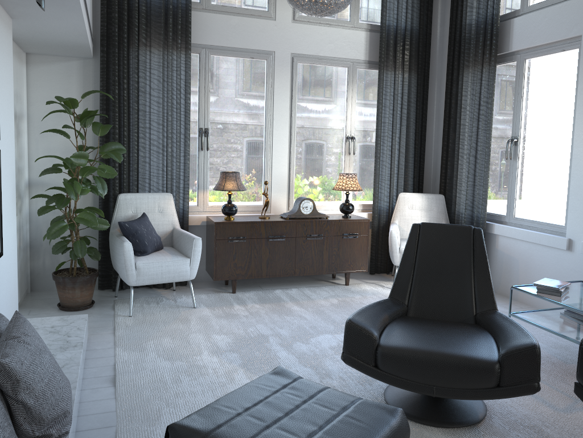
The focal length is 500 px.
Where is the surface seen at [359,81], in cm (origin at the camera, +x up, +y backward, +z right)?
(113, -491, 66)

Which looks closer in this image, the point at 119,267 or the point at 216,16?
the point at 119,267

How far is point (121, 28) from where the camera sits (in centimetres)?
404

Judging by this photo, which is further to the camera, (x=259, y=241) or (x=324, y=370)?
(x=259, y=241)

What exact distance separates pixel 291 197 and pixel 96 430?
2928 millimetres

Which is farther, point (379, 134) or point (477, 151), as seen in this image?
point (379, 134)

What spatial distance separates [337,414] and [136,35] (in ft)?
11.3

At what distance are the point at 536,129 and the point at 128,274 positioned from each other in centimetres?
336

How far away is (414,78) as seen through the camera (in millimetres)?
4923

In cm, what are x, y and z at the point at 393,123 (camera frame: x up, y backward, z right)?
(73, -488, 98)

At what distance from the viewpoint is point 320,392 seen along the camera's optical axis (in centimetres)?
173

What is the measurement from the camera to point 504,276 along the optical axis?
436cm

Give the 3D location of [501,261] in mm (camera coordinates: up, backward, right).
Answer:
(-546, -4397, 1828)

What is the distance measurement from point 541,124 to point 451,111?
3.23 feet

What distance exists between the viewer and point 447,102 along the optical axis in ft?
16.0

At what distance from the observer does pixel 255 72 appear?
455 centimetres

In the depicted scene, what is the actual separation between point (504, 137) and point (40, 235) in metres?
4.01

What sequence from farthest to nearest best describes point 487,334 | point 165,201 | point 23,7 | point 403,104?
point 403,104 → point 165,201 → point 23,7 → point 487,334

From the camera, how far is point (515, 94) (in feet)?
14.0

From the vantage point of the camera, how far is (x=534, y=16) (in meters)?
4.04

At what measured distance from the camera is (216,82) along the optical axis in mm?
4448

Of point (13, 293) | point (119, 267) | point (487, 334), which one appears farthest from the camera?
point (119, 267)

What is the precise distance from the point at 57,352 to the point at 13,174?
107 centimetres
